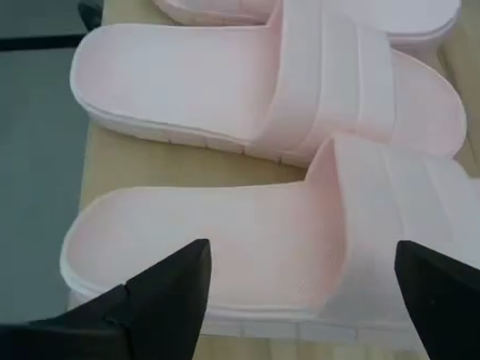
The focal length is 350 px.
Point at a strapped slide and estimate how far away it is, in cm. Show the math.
Pixel: (239, 90)
Edge pixels: (74, 96), (437, 74)
Size in the image = √((437 - 74)² + (96 - 74)²) = 364 px
True size ≈ 23.2 cm
Depth = focal length · true size / size in the image = 350 · 23.2 / 364 = 22.3 cm
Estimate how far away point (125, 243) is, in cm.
17.9
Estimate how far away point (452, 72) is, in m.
0.442
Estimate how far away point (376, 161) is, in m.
0.172
